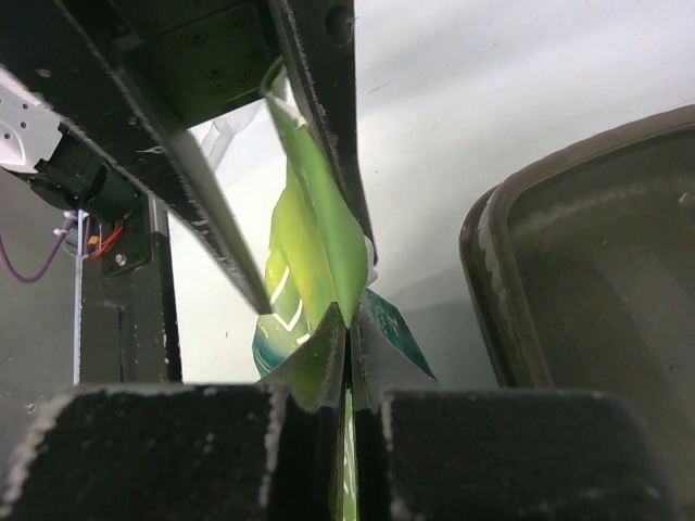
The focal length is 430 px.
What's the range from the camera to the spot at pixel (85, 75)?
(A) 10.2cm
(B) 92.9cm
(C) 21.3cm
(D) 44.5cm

(A) 10.2cm

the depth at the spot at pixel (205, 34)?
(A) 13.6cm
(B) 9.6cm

(A) 13.6cm

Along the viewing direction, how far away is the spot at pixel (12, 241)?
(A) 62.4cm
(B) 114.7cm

(A) 62.4cm

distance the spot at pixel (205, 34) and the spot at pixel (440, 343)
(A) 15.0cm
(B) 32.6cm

(B) 32.6cm

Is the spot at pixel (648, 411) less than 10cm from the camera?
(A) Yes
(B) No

(B) No

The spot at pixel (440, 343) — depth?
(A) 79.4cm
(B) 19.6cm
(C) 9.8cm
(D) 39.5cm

(D) 39.5cm

